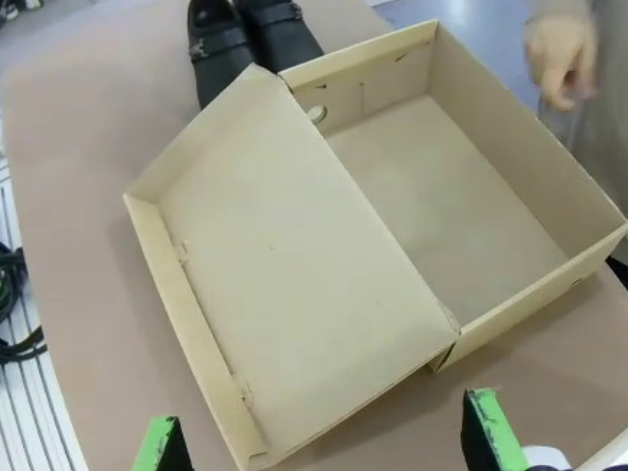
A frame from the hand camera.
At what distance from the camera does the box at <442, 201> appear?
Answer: ~55.1 cm.
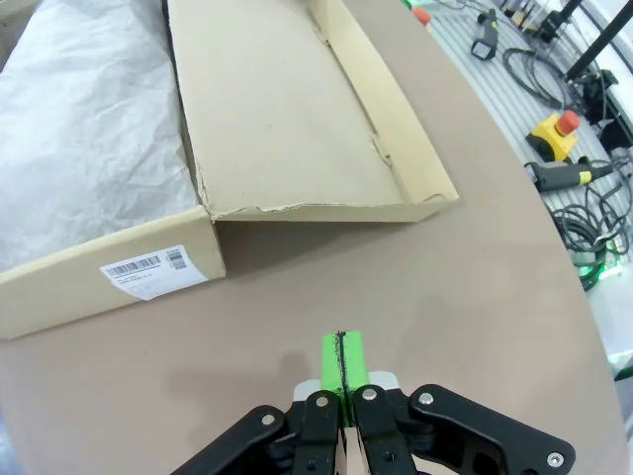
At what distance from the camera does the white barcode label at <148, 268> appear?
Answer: ~19.0 cm.
